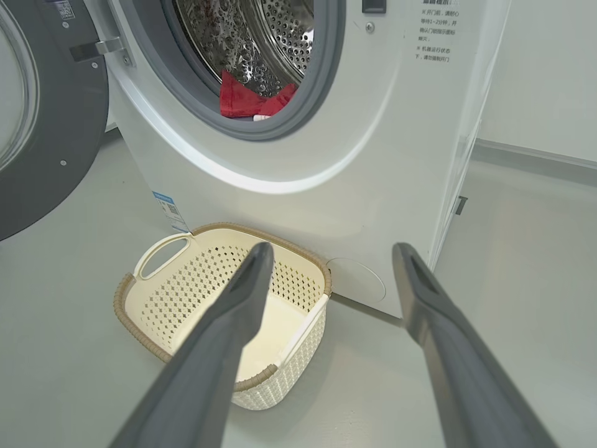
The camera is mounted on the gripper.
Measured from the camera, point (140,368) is 47.8 centimeters away.
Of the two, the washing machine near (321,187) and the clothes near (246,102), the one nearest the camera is the washing machine.
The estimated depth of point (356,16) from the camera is 25.3 centimeters.
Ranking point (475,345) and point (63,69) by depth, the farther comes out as point (63,69).
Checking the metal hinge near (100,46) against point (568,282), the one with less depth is the metal hinge near (100,46).
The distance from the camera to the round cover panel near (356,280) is 45.5 centimeters.
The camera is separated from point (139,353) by 49.7 centimeters.
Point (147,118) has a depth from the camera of 47.7 centimeters.
